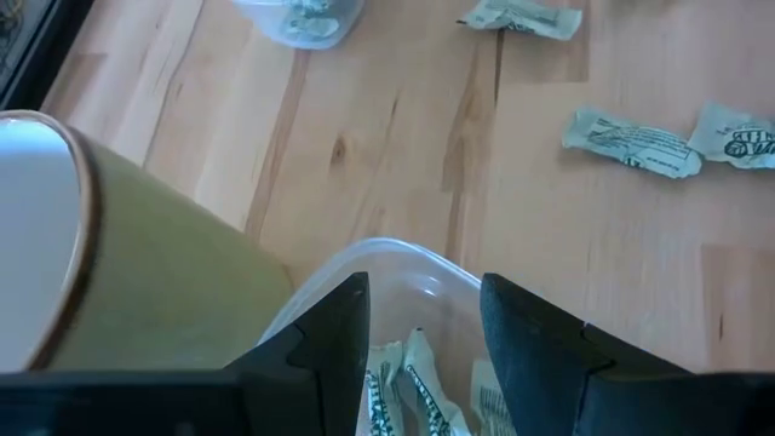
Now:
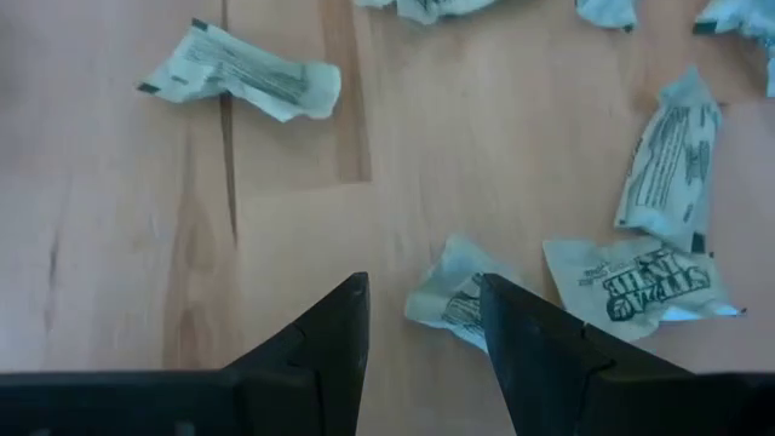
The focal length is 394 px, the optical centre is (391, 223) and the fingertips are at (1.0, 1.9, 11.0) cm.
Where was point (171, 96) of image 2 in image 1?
[475, 25]
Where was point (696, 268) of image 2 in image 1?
out of view
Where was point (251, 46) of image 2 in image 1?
[526, 1]
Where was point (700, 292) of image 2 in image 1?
out of view
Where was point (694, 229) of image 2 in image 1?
out of view
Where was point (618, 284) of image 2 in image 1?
[745, 136]
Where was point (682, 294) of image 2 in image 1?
out of view
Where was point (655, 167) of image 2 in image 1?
out of view
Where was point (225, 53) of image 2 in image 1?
[509, 5]
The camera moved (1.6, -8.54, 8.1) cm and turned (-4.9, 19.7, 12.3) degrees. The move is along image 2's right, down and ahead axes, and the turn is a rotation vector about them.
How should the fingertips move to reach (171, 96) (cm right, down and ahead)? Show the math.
Same point in image 1: (475, 25)
Lens distortion: small
Without the rotation = (475, 25) rotated by (4.9, -19.7, -12.3) degrees = (289, -20)
Parallax in x = 289 - 171 = 118 px
Pixels from centre = 289 - 391 = -102 px
Depth = (focal length * move right - pixels from centre * move ahead) / parallax = (394 * 1.6 - (-102) * 8.1) / 118 = (630.4 - (-826.2)) / 118 = 1456.6 / 118 = 12.3 cm
Right of the camera = (x - centre x) * depth / focal length = (171 - 391) * 12.3 / 394 = -6.9 cm
Down from the camera = (y - centre y) * depth / focal length = (96 - 223) * 12.3 / 394 = -4.0 cm
Offset = (right, down, depth) - fingertips = (-6.9, -4.0, 12.3) - (1.0, 1.9, 11.0) = (-7.9, -5.9, 1.3) cm
Between the fingers? no
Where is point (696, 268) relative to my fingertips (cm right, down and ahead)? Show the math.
Same point in image 1: out of view, so can't triangulate
Estimated depth: about 10.8 cm
Right of the camera: about 8.5 cm
Down from the camera: about 1.3 cm
Offset = (right, down, depth) - fingertips = (8.5, 1.3, 10.8) - (1.0, 1.9, 11.0) = (7.5, -0.6, -0.2) cm
Between the fingers? no
